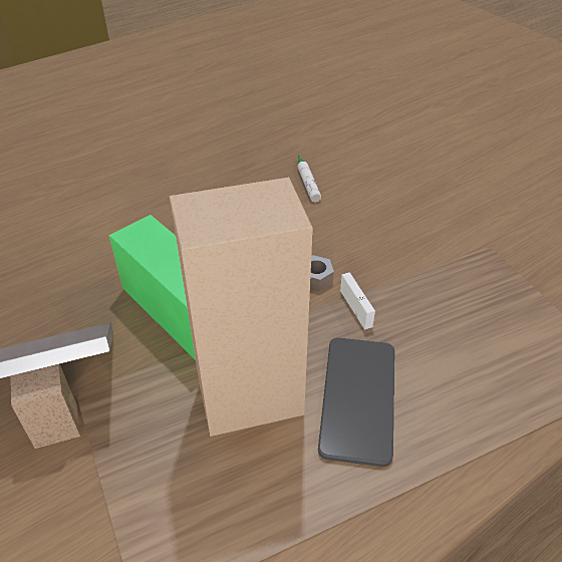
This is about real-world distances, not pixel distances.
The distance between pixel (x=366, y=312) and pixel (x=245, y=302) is 24 centimeters.
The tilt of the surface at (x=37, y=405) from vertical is 0°.
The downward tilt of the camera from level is 45°.
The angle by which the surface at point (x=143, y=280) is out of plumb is 0°.
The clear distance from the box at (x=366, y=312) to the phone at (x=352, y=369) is 2 centimeters.
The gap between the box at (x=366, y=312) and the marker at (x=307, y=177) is 18 centimeters.
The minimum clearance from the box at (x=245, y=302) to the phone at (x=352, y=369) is 2 centimeters.
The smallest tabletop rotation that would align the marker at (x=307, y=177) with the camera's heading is 12°.
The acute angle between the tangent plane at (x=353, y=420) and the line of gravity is 90°.
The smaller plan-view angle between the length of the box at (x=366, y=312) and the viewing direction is 21°.
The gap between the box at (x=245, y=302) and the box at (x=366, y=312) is 10 centimeters.
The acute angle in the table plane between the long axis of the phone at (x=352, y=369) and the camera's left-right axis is 82°.
